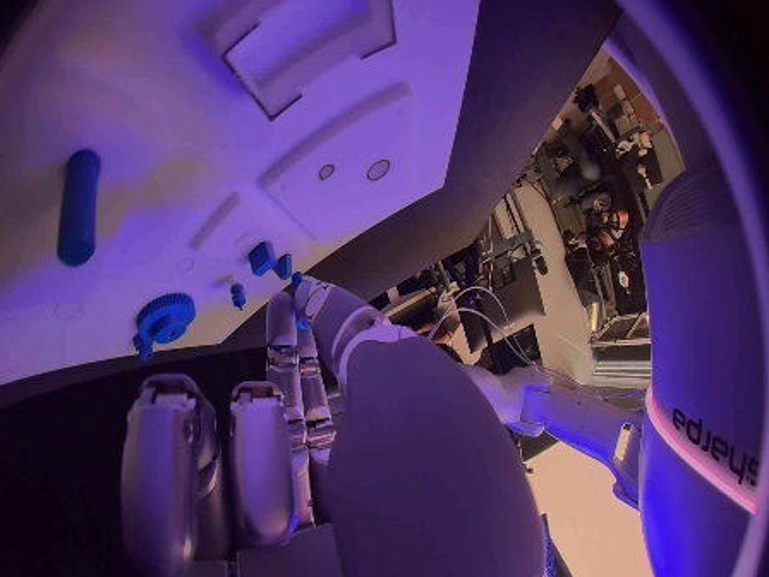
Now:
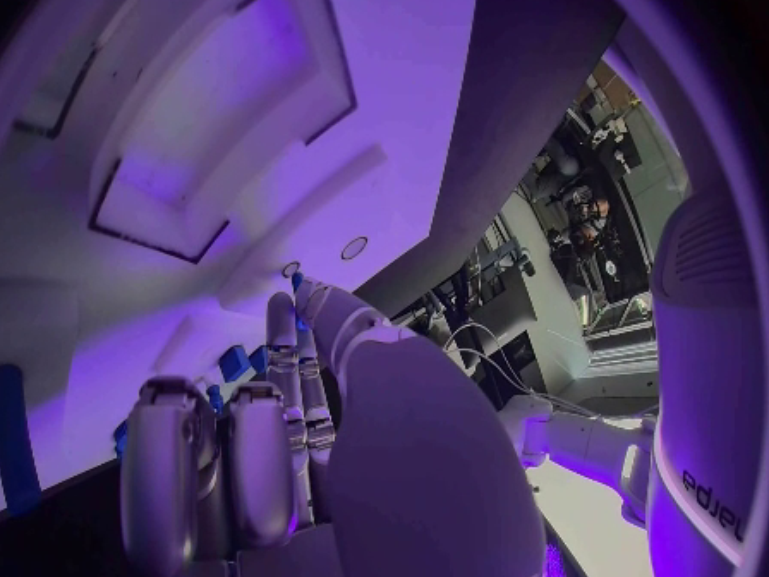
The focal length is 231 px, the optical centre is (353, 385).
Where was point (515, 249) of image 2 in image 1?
[529, 242]
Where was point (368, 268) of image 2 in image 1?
[387, 202]
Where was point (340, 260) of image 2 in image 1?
[366, 179]
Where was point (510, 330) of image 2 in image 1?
[517, 321]
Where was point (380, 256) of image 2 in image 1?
[399, 193]
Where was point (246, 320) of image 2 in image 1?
[281, 216]
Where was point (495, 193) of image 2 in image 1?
[505, 160]
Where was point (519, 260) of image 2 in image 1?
[532, 253]
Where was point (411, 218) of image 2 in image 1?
[428, 161]
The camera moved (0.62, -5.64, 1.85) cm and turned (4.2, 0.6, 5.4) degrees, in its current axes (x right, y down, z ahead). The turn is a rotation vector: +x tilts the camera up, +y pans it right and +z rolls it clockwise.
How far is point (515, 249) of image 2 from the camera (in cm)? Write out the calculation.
Same point in image 1: (529, 242)
Lens distortion: too large to triangulate
Depth ≈ 115.8 cm
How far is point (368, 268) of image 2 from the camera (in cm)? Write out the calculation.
Same point in image 1: (387, 202)
Lens distortion: too large to triangulate
Depth ≈ 22.4 cm
